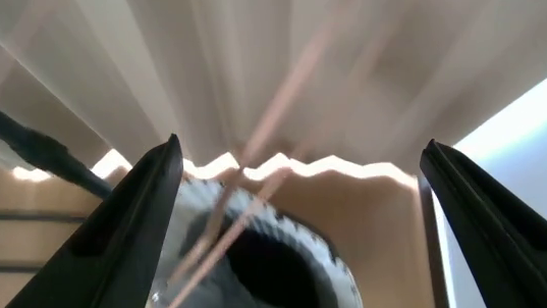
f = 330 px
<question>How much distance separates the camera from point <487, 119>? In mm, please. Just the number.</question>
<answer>817</answer>
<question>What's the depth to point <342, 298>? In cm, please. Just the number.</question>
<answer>64.6</answer>
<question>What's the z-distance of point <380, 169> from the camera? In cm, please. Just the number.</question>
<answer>112.1</answer>
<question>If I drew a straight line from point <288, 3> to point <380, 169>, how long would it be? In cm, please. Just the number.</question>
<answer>73.2</answer>
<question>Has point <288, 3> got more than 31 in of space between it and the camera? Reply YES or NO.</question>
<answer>NO</answer>
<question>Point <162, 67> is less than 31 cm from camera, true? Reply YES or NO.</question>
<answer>NO</answer>
